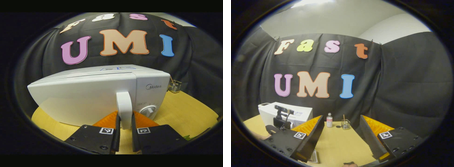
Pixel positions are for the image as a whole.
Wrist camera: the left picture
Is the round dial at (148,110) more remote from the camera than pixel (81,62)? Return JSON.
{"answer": false}

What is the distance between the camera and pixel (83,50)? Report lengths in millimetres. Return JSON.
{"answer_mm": 475}

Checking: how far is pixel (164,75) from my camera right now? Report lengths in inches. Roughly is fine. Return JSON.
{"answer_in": 5}

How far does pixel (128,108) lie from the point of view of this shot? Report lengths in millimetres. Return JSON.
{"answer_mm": 108}

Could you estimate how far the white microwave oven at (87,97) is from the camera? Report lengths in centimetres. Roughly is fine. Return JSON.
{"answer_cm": 14}

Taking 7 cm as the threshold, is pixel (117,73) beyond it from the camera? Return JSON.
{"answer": true}

